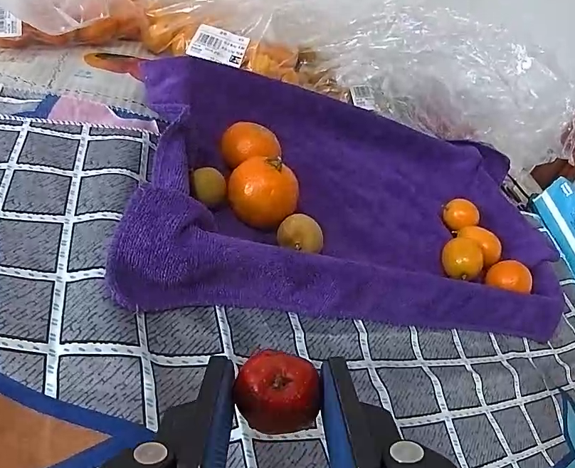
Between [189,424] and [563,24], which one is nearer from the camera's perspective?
[189,424]

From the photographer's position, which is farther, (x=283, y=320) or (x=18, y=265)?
(x=283, y=320)

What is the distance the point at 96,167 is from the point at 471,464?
0.278 m

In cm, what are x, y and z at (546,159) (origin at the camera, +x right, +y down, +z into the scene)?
(41.1, -12.2, 60.0)

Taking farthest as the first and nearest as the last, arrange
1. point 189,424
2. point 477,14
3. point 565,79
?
point 477,14 → point 565,79 → point 189,424

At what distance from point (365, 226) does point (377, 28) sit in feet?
0.785

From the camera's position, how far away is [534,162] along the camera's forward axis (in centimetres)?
59.7

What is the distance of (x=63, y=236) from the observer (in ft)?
0.661

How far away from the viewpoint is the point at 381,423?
8.8 cm

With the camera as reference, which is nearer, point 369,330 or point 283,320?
point 283,320

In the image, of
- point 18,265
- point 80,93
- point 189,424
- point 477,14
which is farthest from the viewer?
point 477,14

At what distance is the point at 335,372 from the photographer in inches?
4.18

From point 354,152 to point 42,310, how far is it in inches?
11.80

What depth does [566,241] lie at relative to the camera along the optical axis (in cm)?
45.0

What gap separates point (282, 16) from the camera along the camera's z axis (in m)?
0.402

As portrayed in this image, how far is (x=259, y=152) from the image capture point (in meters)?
0.272

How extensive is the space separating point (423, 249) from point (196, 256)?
20.1 cm

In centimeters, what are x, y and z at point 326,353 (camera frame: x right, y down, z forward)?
(2.1, 6.4, 22.8)

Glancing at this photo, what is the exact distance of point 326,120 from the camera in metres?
0.383

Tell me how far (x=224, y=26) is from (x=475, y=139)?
0.311 metres

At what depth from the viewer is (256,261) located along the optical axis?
0.668 feet

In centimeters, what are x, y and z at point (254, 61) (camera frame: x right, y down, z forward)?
(-3.1, -16.4, 39.2)

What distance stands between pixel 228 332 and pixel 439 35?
14.46 inches
